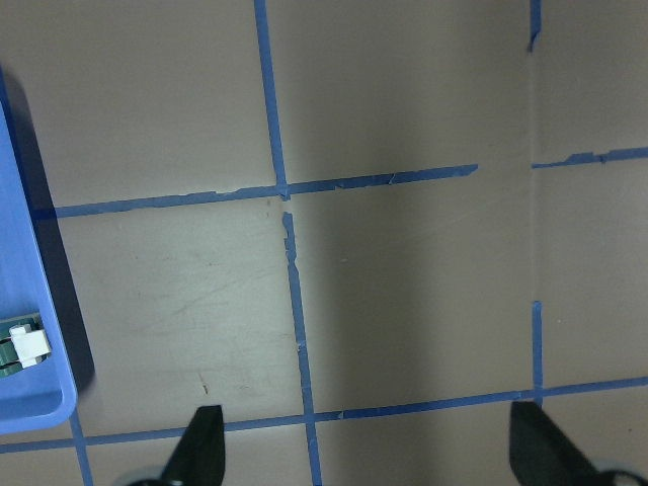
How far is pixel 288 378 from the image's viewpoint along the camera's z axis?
0.481 m

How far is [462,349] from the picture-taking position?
1.618 ft

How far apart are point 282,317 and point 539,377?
280 mm

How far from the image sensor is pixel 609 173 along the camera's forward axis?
45.8 centimetres

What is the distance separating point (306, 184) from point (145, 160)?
0.146 metres

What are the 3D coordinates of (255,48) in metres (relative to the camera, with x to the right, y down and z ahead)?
(-0.066, -0.168, 0.408)

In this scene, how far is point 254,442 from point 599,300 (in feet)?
1.281

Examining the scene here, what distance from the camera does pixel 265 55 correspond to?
0.410 meters

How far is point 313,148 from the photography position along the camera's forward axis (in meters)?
0.431

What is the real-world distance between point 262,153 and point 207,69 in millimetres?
85

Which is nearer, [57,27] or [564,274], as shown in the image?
[57,27]

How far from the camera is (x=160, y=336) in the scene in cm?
46.3

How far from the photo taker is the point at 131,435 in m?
0.487

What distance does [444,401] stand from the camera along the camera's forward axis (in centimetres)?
50.4

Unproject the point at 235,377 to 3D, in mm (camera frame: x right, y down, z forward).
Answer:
(-97, 135, 477)

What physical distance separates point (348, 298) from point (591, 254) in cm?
25.0

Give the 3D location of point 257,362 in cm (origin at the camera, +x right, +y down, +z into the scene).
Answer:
(-7.4, 12.0, 47.5)

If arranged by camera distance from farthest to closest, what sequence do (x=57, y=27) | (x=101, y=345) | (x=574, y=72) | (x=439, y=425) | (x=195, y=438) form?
(x=439, y=425) → (x=101, y=345) → (x=574, y=72) → (x=57, y=27) → (x=195, y=438)

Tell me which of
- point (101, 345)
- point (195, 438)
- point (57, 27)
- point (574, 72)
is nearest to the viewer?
point (195, 438)

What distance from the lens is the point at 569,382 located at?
0.510 meters

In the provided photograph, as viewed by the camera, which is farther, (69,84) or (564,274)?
(564,274)

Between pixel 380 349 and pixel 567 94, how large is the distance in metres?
0.302
